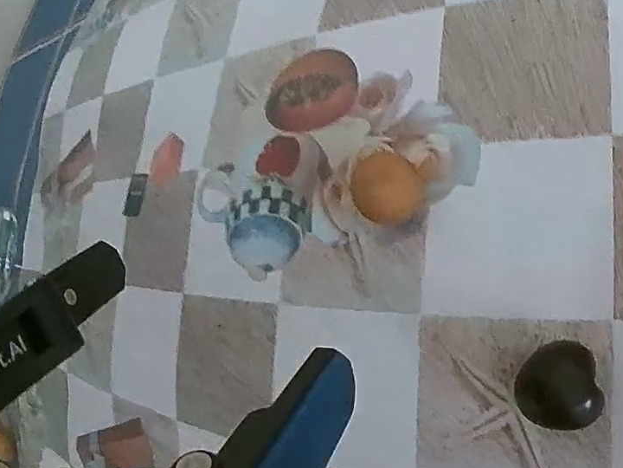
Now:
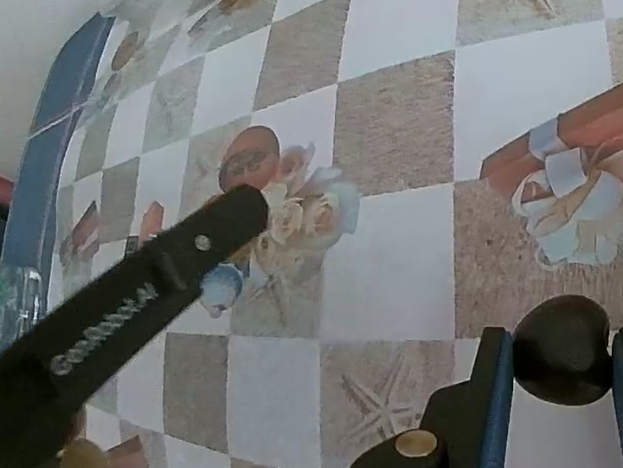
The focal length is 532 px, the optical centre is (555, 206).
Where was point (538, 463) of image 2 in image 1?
out of view
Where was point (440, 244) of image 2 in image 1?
[596, 207]
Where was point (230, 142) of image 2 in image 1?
[285, 66]
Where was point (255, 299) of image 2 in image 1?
[320, 260]
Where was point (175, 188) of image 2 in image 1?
[201, 119]
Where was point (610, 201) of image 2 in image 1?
out of view
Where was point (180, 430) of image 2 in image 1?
[201, 416]
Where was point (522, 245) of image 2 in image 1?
out of view
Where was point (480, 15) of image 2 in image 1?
out of view
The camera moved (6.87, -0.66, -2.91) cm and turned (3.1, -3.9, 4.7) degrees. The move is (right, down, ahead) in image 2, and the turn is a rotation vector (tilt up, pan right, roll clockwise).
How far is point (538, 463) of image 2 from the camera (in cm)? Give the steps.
Match in image 1: out of view, so can't triangulate
Depth ≈ 16.6 cm
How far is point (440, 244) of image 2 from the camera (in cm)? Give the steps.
Match in image 1: (596, 207)
Lens distortion: small
Without the rotation = (596, 207) rotated by (-3.1, 3.9, -4.7) degrees = (634, 231)
Disparity in x = 634 - 440 = 194 px
Pixels from centre = 634 - 555 = 79 px
Depth = (focal length * move right - pixels from centre * move ahead) / disparity = (532 * 6.87 - 79 * (-2.91)) / 194 = (3654.84 - (-229.89)) / 194 = 3884.73 / 194 = 20.0 cm
